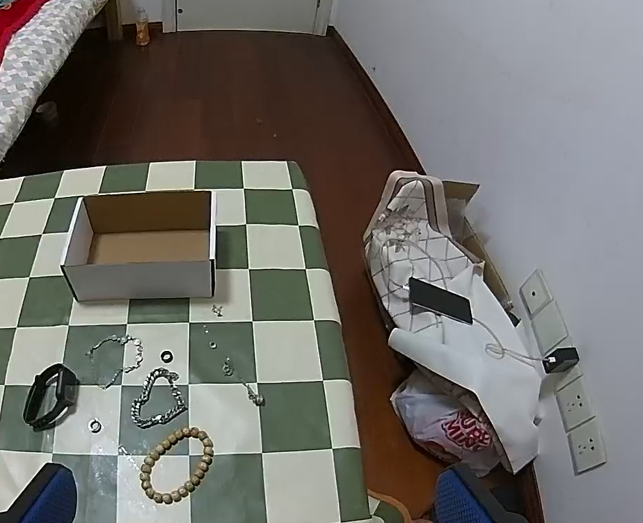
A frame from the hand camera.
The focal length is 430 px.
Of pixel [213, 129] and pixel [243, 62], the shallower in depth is pixel [213, 129].
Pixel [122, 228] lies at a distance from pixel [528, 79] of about 37.2 in.
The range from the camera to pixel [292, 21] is 90.4 in.
